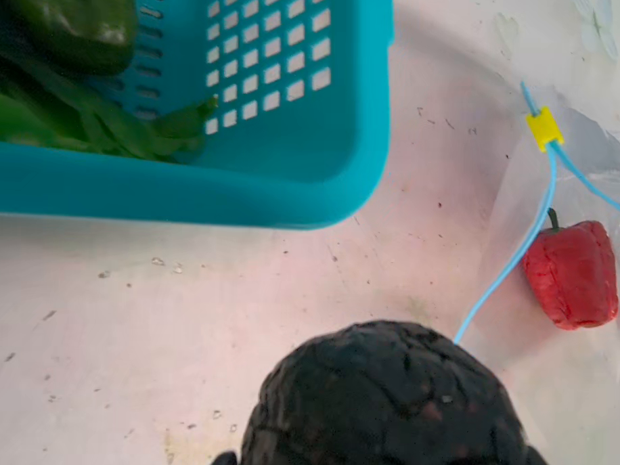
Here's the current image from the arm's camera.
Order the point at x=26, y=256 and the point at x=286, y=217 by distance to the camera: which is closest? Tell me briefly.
The point at x=286, y=217, I think.
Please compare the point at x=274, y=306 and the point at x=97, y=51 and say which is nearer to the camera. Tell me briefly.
I'd say the point at x=97, y=51.
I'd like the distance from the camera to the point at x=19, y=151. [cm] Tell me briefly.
Depth: 9.9 centimetres.
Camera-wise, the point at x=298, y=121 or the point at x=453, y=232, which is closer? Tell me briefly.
The point at x=298, y=121 is closer to the camera.
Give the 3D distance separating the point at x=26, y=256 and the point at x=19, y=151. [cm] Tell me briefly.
Close to 10.7 centimetres.
